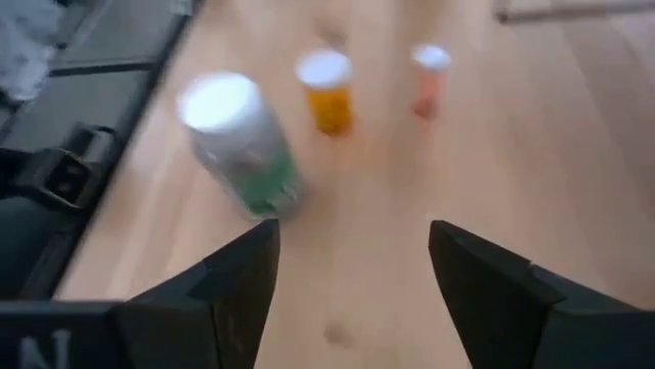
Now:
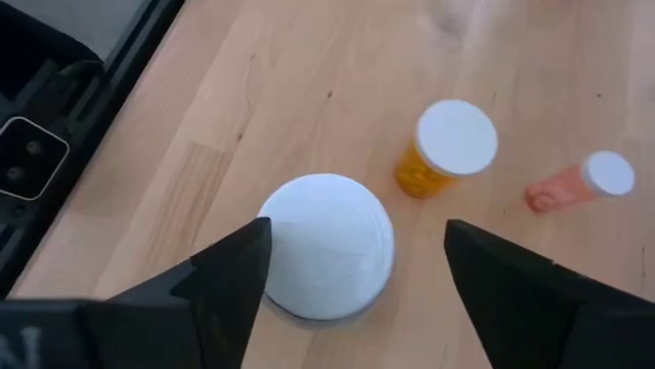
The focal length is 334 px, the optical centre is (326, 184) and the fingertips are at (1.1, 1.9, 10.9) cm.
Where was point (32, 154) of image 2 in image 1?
[74, 174]
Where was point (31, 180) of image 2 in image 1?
[72, 192]
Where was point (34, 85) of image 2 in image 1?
[73, 134]
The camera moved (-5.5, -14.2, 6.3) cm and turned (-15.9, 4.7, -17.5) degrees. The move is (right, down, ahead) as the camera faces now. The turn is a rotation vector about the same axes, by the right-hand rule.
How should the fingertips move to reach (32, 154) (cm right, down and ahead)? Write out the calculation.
Match in image 1: (74, 174)
Lens distortion: small
With the camera's turn undone = (74, 174) rotated by (15.9, -4.7, 17.5) degrees = (36, -20)
Shift in y = -20 - 154 = -174 px
Pixels from centre = -20 - 184 = -204 px
Depth = (focal length * move down - pixels from centre * move ahead) / shift = (334 * (-14.2) - (-204) * 6.3) / (-174) = (-4742.8 - (-1285.2)) / (-174) = -3457.6 / (-174) = 19.9 cm
Right of the camera: about -17.8 cm
Down from the camera: about -1.8 cm
From the fingertips = (right, down, depth) - fingertips = (-17.8, -1.8, 19.9) - (1.1, 1.9, 10.9) = (-18.9, -3.7, 9.0) cm
Would closing now pinch that exact spot? no
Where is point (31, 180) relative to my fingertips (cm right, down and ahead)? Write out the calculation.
Match in image 1: (72, 192)
Lens distortion: small
With the camera's turn undone = (72, 192) rotated by (15.9, -4.7, 17.5) degrees = (32, 2)
Shift in y = 2 - 180 = -178 px
Pixels from centre = 2 - 184 = -182 px
Depth = (focal length * move down - pixels from centre * move ahead) / shift = (334 * (-14.2) - (-182) * 6.3) / (-178) = (-4742.8 - (-1146.6)) / (-178) = -3596.2 / (-178) = 20.2 cm
Right of the camera: about -18.1 cm
Down from the camera: about -0.2 cm
From the fingertips = (right, down, depth) - fingertips = (-18.1, -0.2, 20.2) - (1.1, 1.9, 10.9) = (-19.2, -2.1, 9.3) cm
Would closing now pinch that exact spot? no
